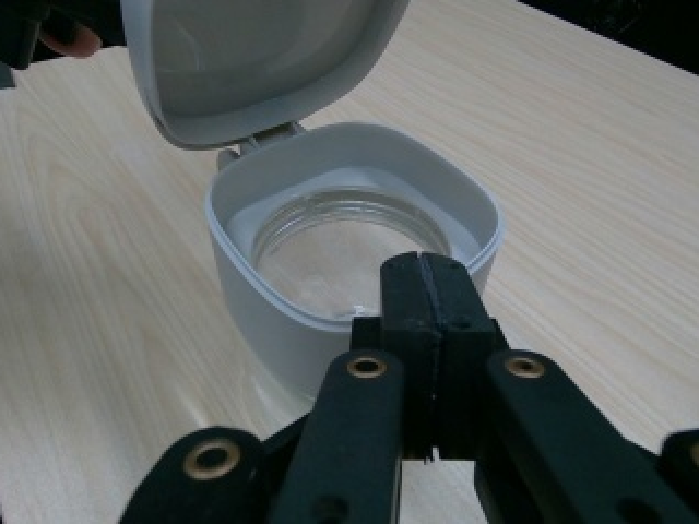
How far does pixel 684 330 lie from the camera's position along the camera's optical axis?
0.762 feet

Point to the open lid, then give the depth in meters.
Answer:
(243, 55), 0.146 meters

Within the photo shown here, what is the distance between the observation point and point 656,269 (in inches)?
10.26

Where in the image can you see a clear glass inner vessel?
(346, 247)

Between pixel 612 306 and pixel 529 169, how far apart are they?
0.394 feet

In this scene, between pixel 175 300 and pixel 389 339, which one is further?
pixel 175 300

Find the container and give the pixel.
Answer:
(276, 317)

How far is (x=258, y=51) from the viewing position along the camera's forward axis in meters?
0.15

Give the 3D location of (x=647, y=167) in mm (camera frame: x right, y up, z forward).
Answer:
(216, 69, 331)

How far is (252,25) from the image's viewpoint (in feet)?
0.46

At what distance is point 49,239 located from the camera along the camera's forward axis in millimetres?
266

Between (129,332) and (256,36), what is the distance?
14.9 cm

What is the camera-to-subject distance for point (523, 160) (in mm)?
329

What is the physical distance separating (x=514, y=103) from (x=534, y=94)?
27 mm

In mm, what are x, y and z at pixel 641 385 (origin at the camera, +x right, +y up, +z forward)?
(135, -57, 211)

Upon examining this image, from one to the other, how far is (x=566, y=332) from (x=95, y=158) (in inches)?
11.95

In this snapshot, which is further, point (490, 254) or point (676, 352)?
point (676, 352)

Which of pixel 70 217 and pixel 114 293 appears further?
pixel 70 217

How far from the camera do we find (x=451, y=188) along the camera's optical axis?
0.15m

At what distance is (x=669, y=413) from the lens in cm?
20.2
